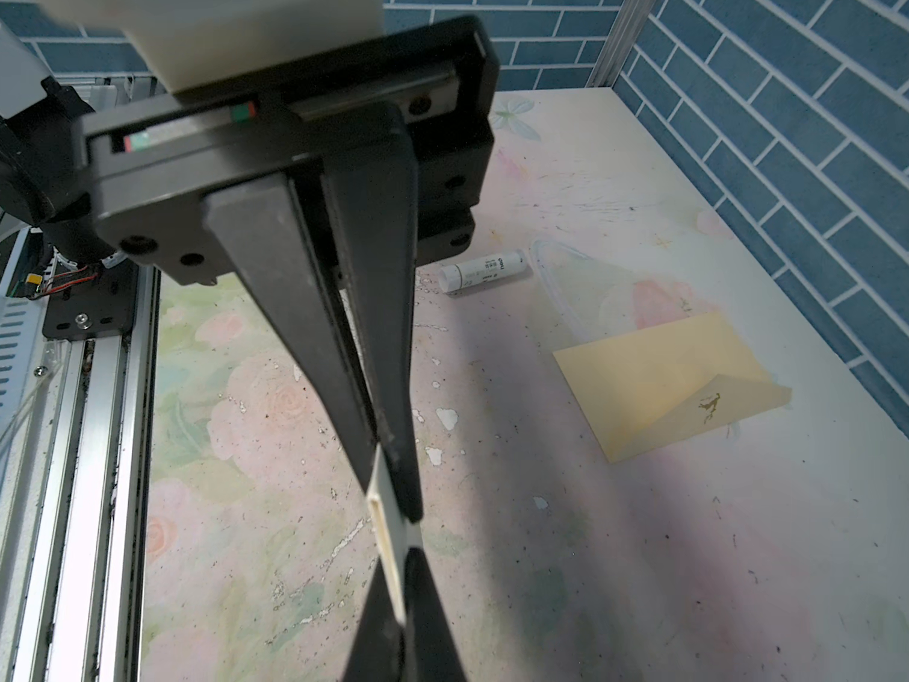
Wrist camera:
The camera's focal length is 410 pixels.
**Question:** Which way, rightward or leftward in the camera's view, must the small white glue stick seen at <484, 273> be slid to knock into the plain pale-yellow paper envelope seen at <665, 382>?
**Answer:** Rightward.

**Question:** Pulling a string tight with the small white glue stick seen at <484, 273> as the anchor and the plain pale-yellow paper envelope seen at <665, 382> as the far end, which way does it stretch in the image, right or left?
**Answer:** Right.

